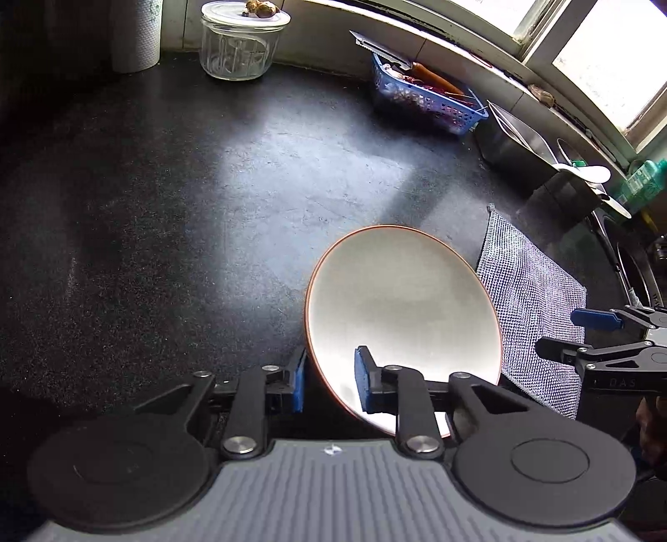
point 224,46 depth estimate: 24.8 centimeters
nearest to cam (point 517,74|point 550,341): point 550,341
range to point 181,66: 29.1 centimeters
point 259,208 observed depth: 22.6 centimeters
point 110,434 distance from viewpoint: 5.1 centimeters
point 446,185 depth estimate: 31.8 centimeters
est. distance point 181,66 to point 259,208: 26.0 centimeters
